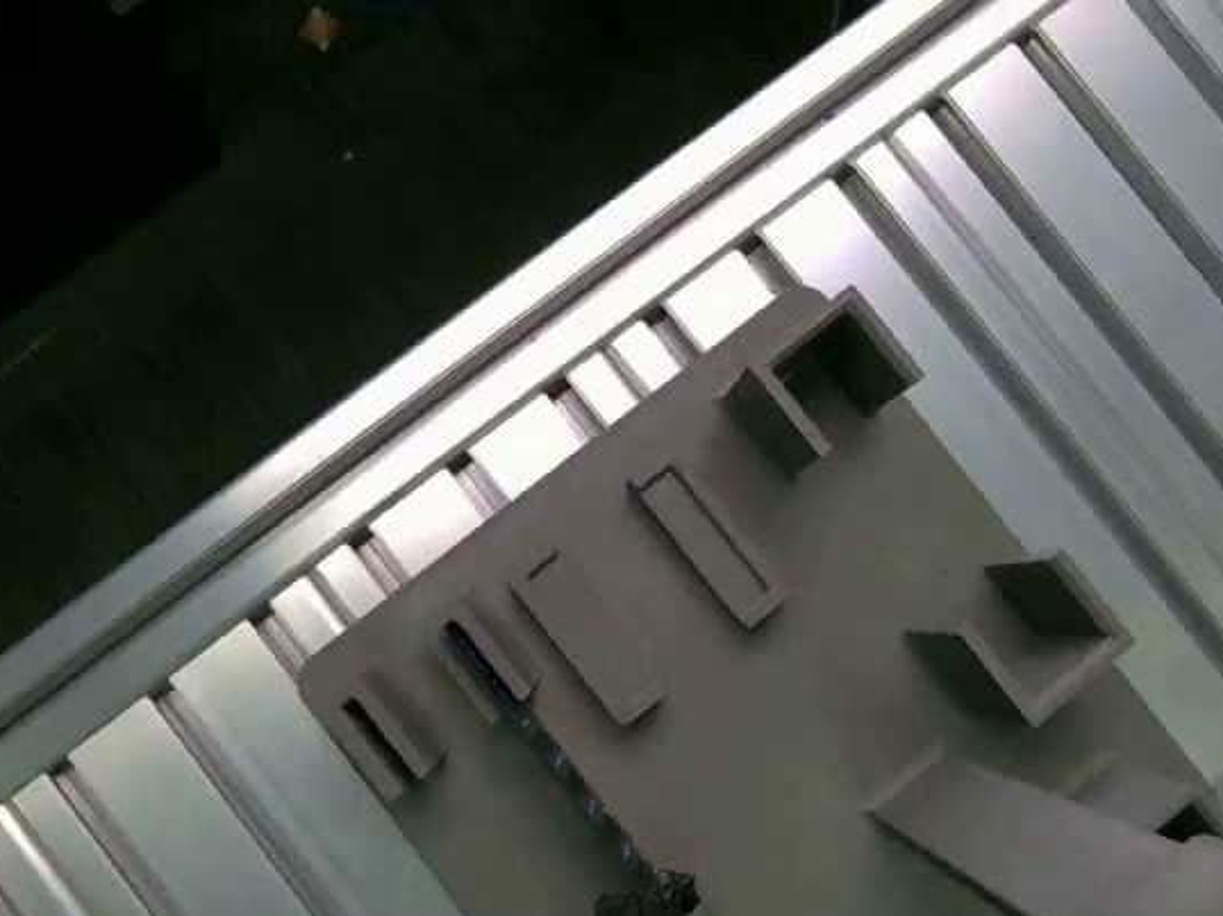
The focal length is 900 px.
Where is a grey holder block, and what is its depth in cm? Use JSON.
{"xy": [1035, 637], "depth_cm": 27.6}
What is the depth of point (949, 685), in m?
0.28
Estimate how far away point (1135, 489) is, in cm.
29.2
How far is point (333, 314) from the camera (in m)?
1.11
